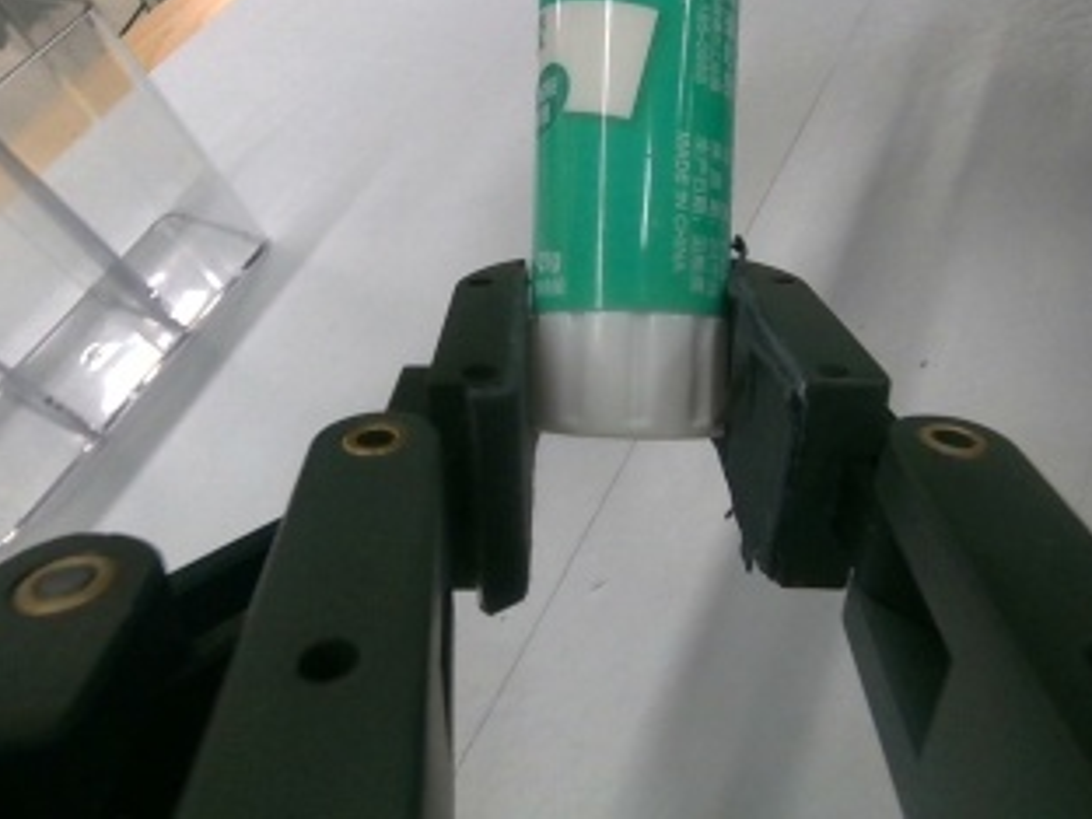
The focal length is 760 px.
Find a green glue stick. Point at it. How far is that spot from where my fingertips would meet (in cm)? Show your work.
Where the fingertips would meet: at (604, 366), depth ≈ 10.8 cm
Green glue stick: at (628, 267), depth ≈ 7.8 cm
Forward = object depth - fingertip depth = 7.8 - 10.8 = -3.0 cm
Right of the fingertips ≈ 0.1 cm
Down from the fingertips ≈ -0.9 cm
Distance = √(forward² + right² + down²) = √((-3.0)² + 0.1² + (-0.9)²) = 3.1 cm
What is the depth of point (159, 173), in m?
0.217
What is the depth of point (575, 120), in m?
0.079
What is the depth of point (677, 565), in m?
0.165
